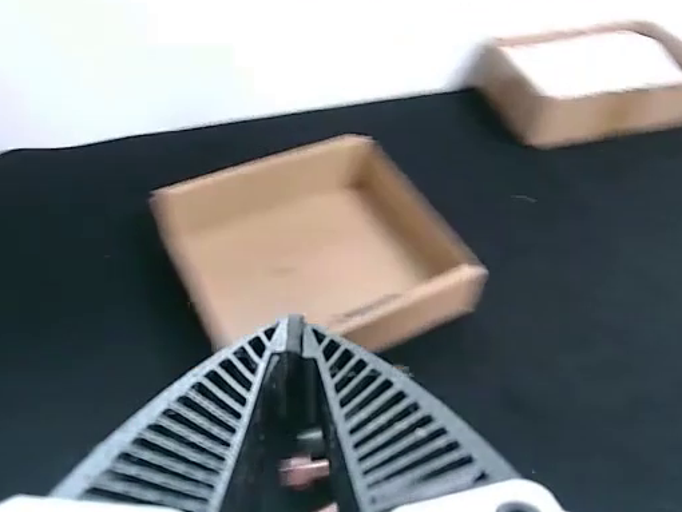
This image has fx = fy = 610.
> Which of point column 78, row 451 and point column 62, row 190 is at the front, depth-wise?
Point column 78, row 451.
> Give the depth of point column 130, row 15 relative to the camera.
392mm.
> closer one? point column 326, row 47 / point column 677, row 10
Point column 326, row 47.
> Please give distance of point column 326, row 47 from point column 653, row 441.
344mm.
